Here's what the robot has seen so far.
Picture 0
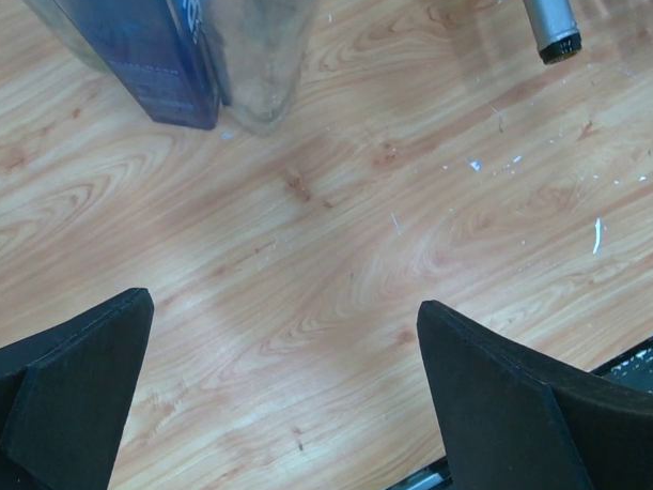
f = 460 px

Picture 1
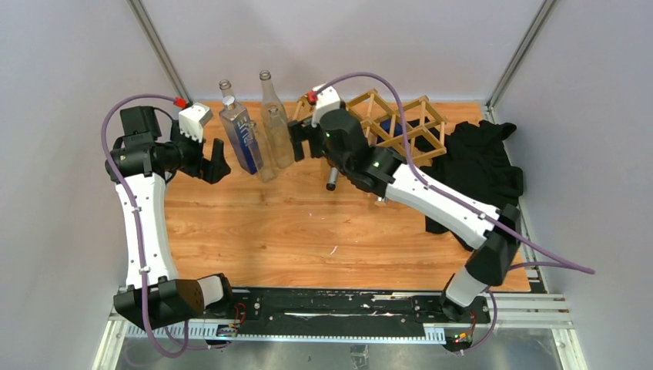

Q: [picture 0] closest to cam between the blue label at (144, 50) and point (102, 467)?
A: point (102, 467)
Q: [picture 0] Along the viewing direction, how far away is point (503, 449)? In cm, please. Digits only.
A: 9.2
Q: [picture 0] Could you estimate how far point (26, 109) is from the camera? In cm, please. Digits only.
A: 38.8
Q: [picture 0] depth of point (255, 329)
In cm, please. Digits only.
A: 41.6
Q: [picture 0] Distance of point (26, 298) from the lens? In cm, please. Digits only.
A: 38.7
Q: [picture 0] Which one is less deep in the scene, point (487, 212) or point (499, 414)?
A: point (499, 414)
